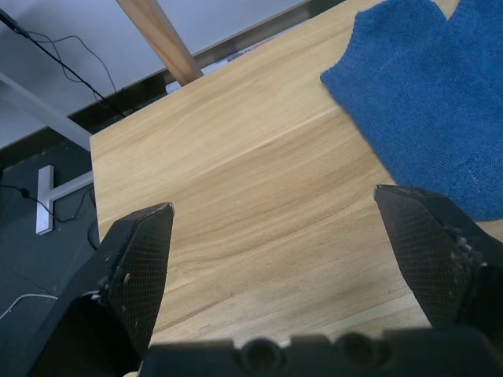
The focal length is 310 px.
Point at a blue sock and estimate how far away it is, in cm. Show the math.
Location: (411, 89)
Endpoints: (375, 152), (484, 78)
Span in the image = sqrt((484 - 375)**2 + (152 - 78)**2) = 132 px
Physical span ~ 9.6 cm
Distance = focal length * physical span / span in the image = 310 * 9.6 / 132 = 22.5 cm
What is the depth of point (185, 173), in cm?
29.6
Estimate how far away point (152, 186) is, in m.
0.303
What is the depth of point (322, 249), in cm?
21.7
